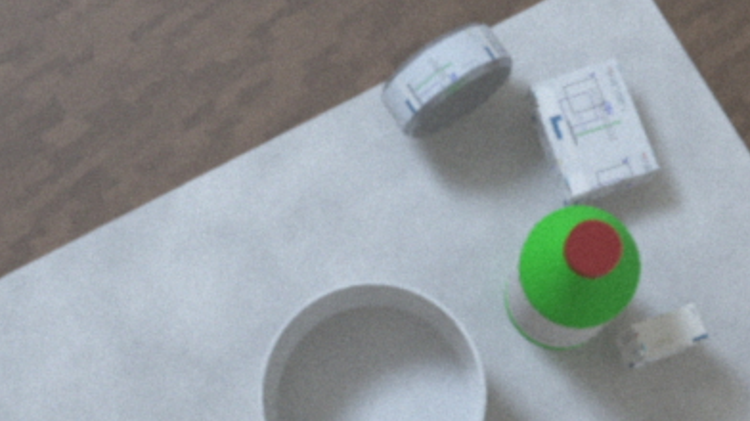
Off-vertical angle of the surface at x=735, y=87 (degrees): 90°
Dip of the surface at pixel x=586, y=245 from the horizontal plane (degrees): 0°
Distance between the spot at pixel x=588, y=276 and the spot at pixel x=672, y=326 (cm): 12 cm
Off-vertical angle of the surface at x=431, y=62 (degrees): 76°
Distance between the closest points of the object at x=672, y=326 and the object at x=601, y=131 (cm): 9 cm
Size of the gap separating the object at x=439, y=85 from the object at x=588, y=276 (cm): 10 cm
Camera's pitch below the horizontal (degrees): 77°
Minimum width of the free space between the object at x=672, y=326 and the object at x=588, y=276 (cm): 1 cm
